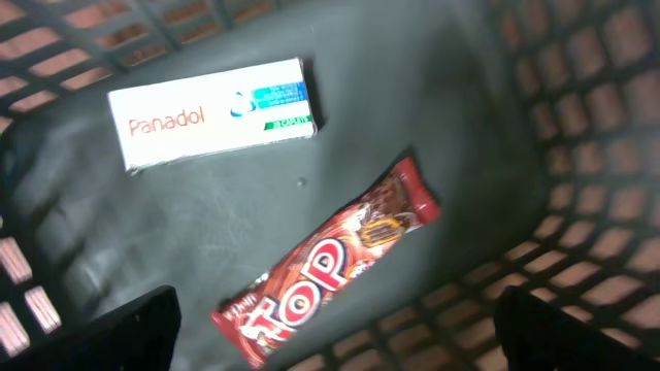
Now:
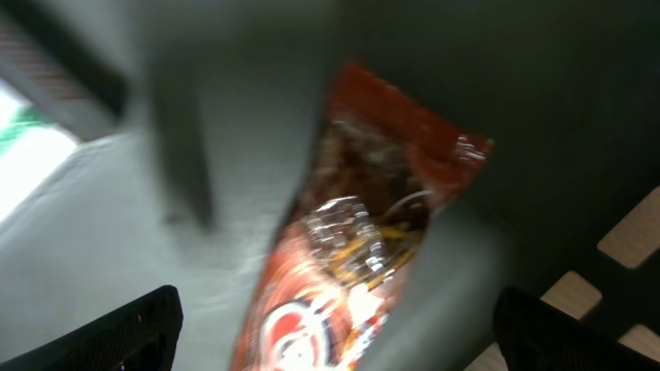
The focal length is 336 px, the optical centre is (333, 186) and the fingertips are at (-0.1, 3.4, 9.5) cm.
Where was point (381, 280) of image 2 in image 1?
[378, 244]
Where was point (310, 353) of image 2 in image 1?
[332, 266]
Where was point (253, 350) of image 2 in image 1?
[304, 255]
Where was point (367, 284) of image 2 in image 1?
[372, 244]
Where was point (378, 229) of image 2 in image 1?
[390, 219]
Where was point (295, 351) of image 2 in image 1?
[325, 262]
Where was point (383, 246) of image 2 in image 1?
[387, 228]
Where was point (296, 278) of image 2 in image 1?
[343, 229]
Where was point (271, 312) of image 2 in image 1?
[323, 240]
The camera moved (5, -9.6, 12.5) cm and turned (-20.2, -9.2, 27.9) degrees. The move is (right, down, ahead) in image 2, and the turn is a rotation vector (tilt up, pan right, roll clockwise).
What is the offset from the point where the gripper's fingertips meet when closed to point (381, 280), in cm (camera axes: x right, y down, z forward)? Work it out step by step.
Same point in image 1: (378, 244)
Lens distortion: small
Without the rotation = (378, 244) rotated by (20.2, 9.2, -27.9) degrees = (428, 86)
Disparity in y = 86 - 280 = -194 px
Pixels from centre = 86 - 186 = -100 px
Depth = (focal length * move down - pixels from centre * move ahead) / disparity = (336 * (-9.6) - (-100) * 12.5) / (-194) = (-3225.6 - (-1250)) / (-194) = -1975.6 / (-194) = 10.2 cm
Right of the camera = (x - centre x) * depth / focal length = (381 - 333) * 10.2 / 336 = 1.5 cm
Down from the camera = (y - centre y) * depth / focal length = (280 - 186) * 10.2 / 336 = 2.9 cm
From the fingertips = (right, down, depth) - fingertips = (1.5, 2.9, 10.2) - (-0.1, 3.4, 9.5) = (1.6, -0.5, 0.7) cm
Between the fingers? maybe
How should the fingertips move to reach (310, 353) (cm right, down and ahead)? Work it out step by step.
Same point in image 1: (332, 266)
Lens distortion: small
Without the rotation = (332, 266) rotated by (20.2, 9.2, -27.9) degrees = (394, 129)
Disparity in y = 129 - 353 = -224 px
Pixels from centre = 129 - 186 = -57 px
Depth = (focal length * move down - pixels from centre * move ahead) / disparity = (336 * (-9.6) - (-57) * 12.5) / (-224) = (-3225.6 - (-712.5)) / (-224) = -2513.1 / (-224) = 11.2 cm
Right of the camera = (x - centre x) * depth / focal length = (310 - 333) * 11.2 / 336 = -0.8 cm
Down from the camera = (y - centre y) * depth / focal length = (353 - 186) * 11.2 / 336 = 5.6 cm
From the fingertips = (right, down, depth) - fingertips = (-0.8, 5.6, 11.2) - (-0.1, 3.4, 9.5) = (-0.7, 2.2, 1.7) cm
Between the fingers? no
